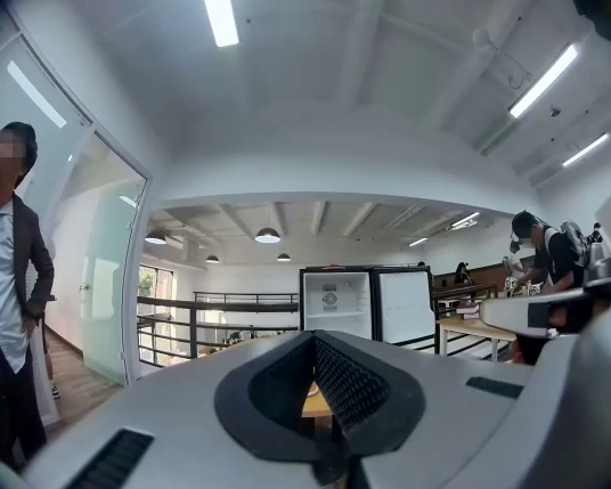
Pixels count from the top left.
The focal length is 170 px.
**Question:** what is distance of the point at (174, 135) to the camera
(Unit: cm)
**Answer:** It's about 183.7 cm away.

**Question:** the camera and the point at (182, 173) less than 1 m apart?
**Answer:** no

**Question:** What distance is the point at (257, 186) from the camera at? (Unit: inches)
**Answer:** I'd say 69.9 in.

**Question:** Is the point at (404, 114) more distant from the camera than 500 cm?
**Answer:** no

